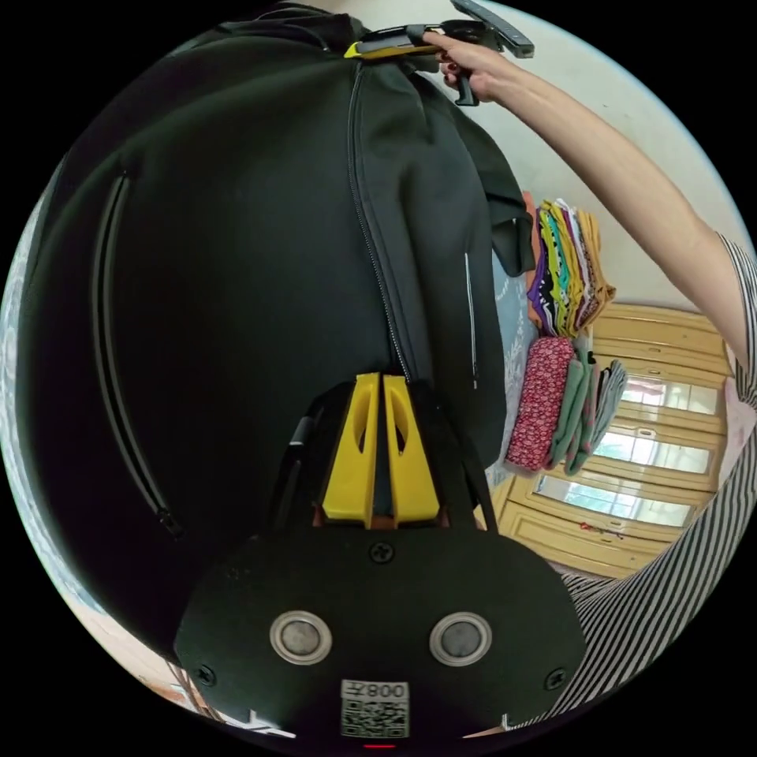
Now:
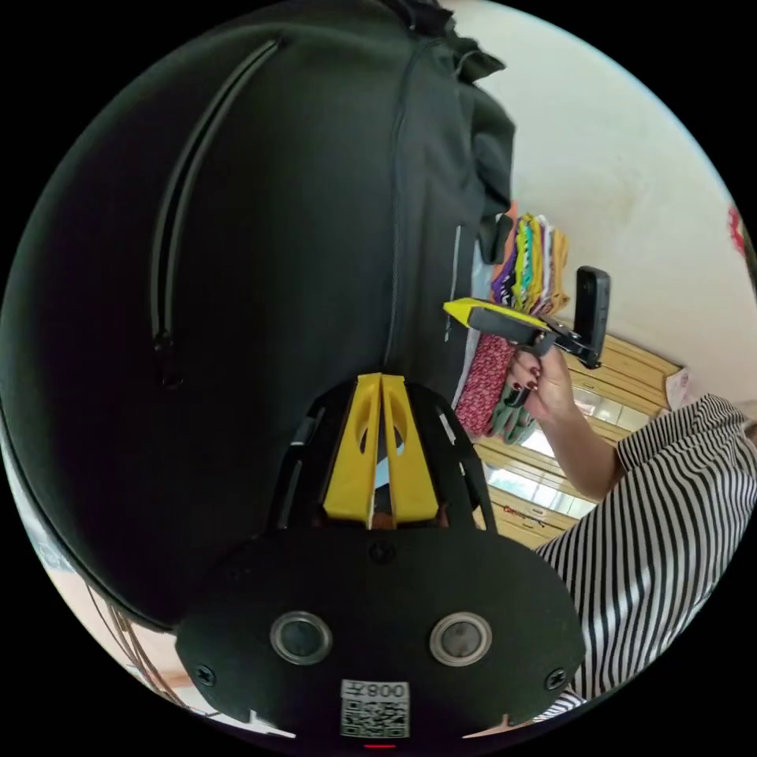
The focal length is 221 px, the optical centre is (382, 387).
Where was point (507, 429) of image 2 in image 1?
[566, 455]
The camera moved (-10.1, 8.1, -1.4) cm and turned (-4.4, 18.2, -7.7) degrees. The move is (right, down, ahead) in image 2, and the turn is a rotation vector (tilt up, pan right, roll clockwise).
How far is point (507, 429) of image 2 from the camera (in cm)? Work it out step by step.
Same point in image 1: (566, 455)
Lens distortion: too large to triangulate
Depth ≈ 73.6 cm
